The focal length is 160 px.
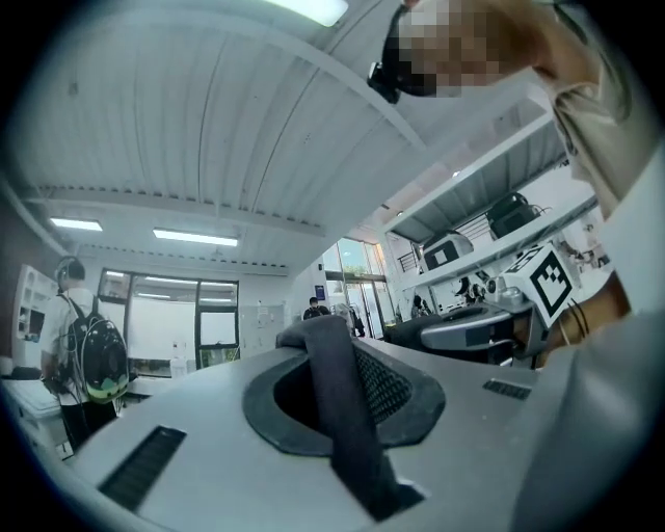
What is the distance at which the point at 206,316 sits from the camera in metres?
2.90

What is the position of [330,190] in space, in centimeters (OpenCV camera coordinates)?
(-7.8, -99.7, 201.4)

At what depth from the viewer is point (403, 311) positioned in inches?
36.22

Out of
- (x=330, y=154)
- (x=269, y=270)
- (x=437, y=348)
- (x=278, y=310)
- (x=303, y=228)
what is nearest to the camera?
(x=437, y=348)

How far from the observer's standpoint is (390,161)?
1.67 meters

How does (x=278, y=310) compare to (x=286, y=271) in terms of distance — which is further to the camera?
(x=286, y=271)

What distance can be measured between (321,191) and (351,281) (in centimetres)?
437.8

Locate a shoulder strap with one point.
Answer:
(348, 416)

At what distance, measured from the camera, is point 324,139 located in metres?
1.34

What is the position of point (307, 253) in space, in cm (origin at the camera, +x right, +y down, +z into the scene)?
(-64.5, -23.6, 336.1)

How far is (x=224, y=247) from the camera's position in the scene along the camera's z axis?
2.80 metres

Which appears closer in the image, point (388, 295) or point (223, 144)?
point (223, 144)

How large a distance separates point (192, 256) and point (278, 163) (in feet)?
9.94

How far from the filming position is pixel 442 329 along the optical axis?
0.456 ft

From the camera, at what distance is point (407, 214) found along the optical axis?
0.95 meters

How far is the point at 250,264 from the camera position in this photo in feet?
12.07

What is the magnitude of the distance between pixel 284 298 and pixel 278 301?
0.16 metres

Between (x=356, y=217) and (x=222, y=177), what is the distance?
1854 mm
